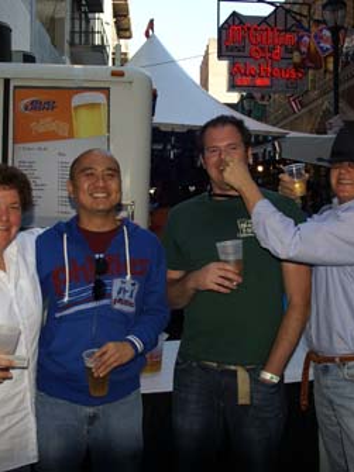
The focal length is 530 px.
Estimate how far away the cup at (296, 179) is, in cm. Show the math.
Opposite edges: (294, 163), (301, 197)
True span ≈ 14.4 cm
Apparent span = √((301 - 294)² + (197 - 163)²) = 35 px
Depth = focal length · true span / apparent span = 530 · 14.4 / 35 = 218.1 cm
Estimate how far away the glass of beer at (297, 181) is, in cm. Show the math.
Opposite edges: (294, 163), (301, 197)
True span ≈ 14.4 cm
Apparent span = √((301 - 294)² + (197 - 163)²) = 35 px
Depth = focal length · true span / apparent span = 530 · 14.4 / 35 = 218.1 cm
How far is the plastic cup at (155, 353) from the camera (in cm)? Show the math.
Opposite edges: (162, 332), (152, 374)
True span ≈ 16.9 cm
Apparent span = √((162 - 152)² + (374 - 332)²) = 43 px
Depth = focal length · true span / apparent span = 530 · 16.9 / 43 = 208.3 cm
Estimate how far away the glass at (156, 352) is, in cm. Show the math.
Opposite edges: (162, 332), (152, 374)
True span ≈ 16.9 cm
Apparent span = √((162 - 152)² + (374 - 332)²) = 43 px
Depth = focal length · true span / apparent span = 530 · 16.9 / 43 = 208.3 cm
